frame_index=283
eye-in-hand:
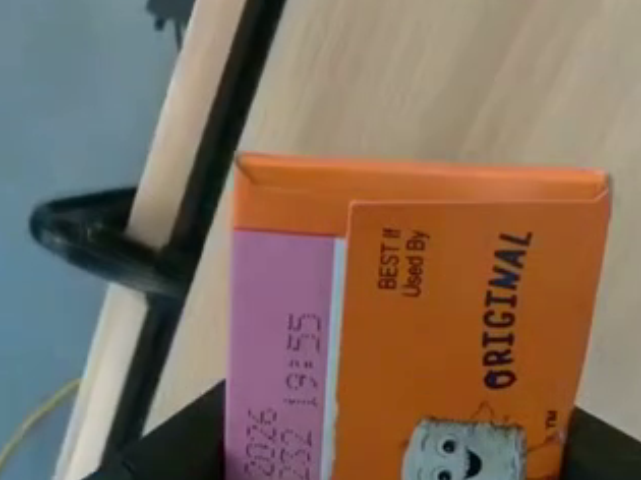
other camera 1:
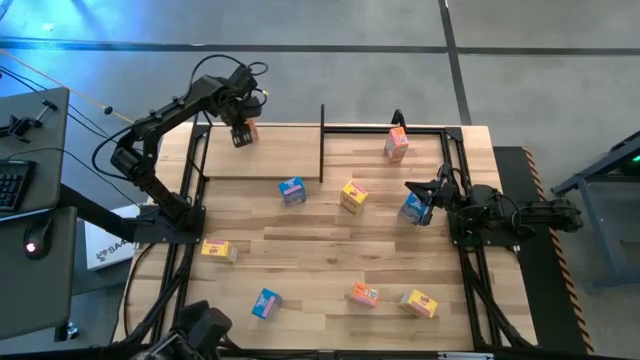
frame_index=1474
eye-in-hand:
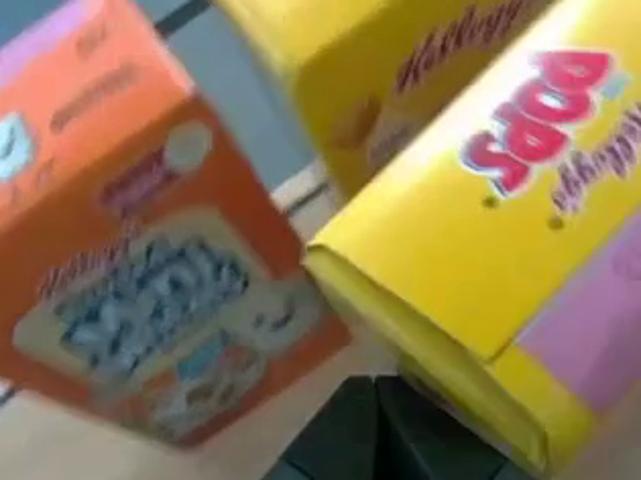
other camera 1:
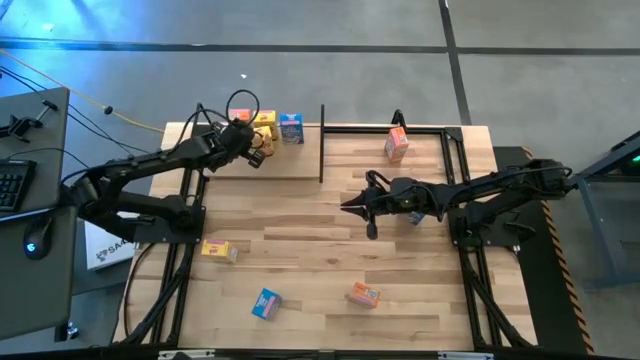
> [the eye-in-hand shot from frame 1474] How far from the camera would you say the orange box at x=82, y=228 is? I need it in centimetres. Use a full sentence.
The range from the camera to the orange box at x=82, y=228 is 12.0 centimetres.
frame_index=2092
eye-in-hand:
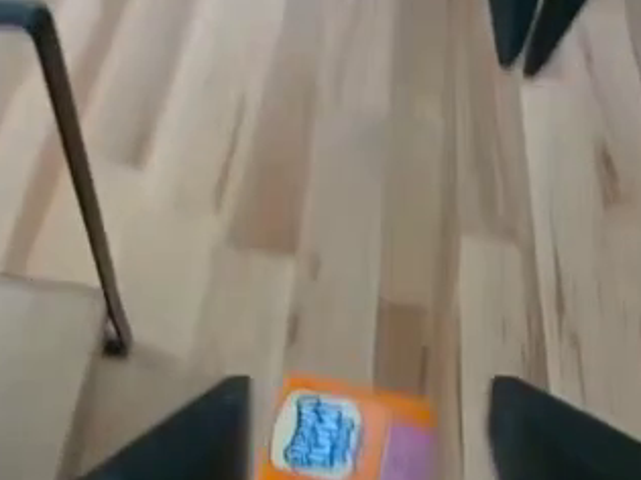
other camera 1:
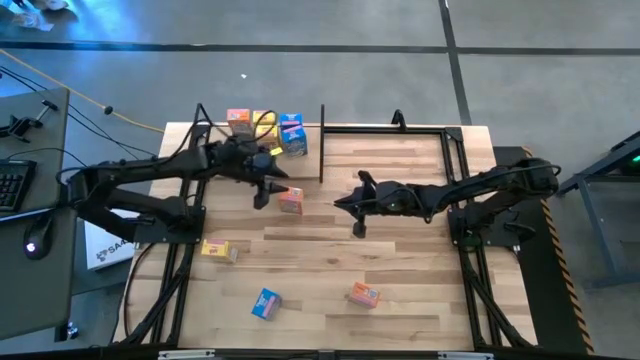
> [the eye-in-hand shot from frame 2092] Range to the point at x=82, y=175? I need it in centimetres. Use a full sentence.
The range from the camera to the point at x=82, y=175 is 21.2 centimetres.
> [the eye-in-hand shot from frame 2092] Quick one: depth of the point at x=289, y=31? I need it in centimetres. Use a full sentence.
Seen from the camera, the point at x=289, y=31 lies at a depth of 46.1 centimetres.
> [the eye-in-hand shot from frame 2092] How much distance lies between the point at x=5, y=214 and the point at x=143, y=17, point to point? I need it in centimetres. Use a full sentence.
As the crow flies, the point at x=5, y=214 to the point at x=143, y=17 is 17.8 centimetres.
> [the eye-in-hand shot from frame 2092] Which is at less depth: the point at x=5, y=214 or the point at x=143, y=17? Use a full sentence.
Comparing the point at x=5, y=214 and the point at x=143, y=17, the smaller distance from the camera belongs to the point at x=5, y=214.
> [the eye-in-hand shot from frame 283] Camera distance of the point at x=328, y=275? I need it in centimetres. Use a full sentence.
Measured from the camera, the point at x=328, y=275 is 7.0 centimetres away.
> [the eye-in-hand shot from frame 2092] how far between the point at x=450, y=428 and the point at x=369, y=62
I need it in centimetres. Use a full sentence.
Taking depth into account, the point at x=450, y=428 and the point at x=369, y=62 are 25.5 centimetres apart.
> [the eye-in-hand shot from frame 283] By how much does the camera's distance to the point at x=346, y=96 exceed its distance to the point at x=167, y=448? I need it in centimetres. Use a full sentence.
The depth offset of the point at x=346, y=96 relative to the point at x=167, y=448 is 12.6 centimetres.
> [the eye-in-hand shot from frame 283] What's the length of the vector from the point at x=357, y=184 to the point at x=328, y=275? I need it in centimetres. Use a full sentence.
The distance of the point at x=357, y=184 from the point at x=328, y=275 is about 1.0 centimetres.
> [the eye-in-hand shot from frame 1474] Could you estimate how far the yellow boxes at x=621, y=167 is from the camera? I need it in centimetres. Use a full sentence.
The distance between the lens and the yellow boxes at x=621, y=167 is 8.2 centimetres.
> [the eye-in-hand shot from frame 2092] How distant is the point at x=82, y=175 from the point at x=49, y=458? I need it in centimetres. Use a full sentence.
The direct distance between the point at x=49, y=458 and the point at x=82, y=175 works out to 10.5 centimetres.
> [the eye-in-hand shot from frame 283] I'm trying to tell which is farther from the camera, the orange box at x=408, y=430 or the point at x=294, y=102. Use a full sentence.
Seen from the camera, of the orange box at x=408, y=430 and the point at x=294, y=102 the further one is the point at x=294, y=102.
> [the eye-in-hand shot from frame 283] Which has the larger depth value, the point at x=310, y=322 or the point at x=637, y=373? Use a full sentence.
Ranking the point at x=310, y=322 and the point at x=637, y=373 by depth, the farther comes out as the point at x=637, y=373.
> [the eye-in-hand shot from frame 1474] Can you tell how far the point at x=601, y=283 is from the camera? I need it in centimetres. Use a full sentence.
The point at x=601, y=283 appears at a camera distance of 7.7 centimetres.
